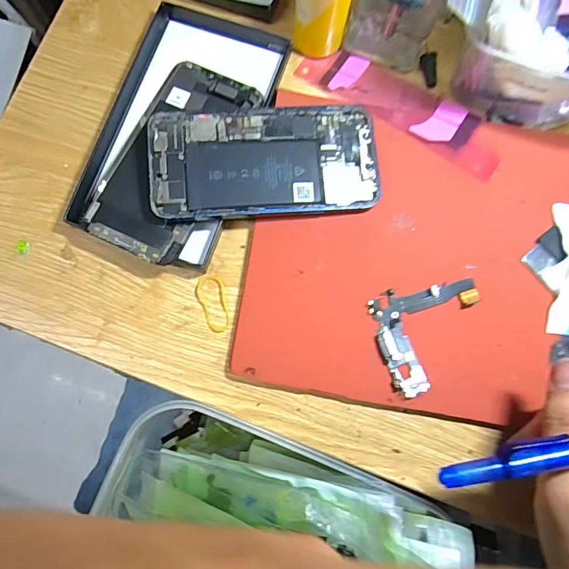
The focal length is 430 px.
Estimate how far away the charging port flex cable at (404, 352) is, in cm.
26.5
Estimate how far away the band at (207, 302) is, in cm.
27.6
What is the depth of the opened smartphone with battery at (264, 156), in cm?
27.5
